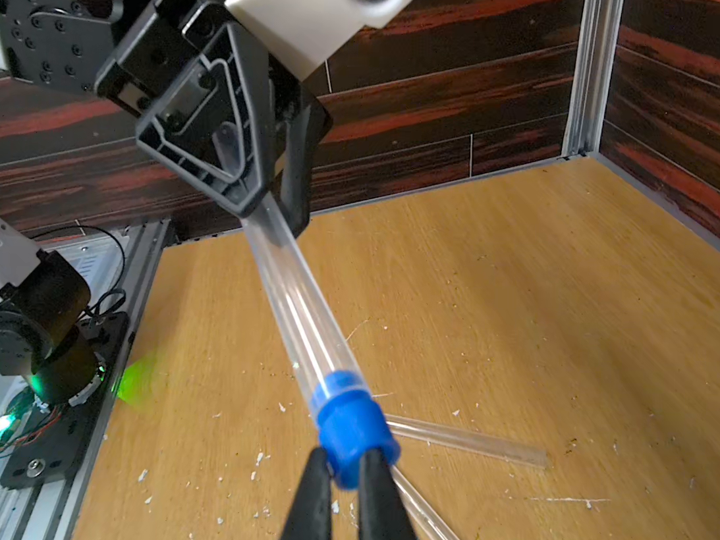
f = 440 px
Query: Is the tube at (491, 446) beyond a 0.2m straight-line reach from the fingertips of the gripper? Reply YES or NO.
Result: YES
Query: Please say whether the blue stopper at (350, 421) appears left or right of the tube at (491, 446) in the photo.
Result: left
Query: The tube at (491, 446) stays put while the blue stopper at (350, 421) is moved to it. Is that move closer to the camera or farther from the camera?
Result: farther
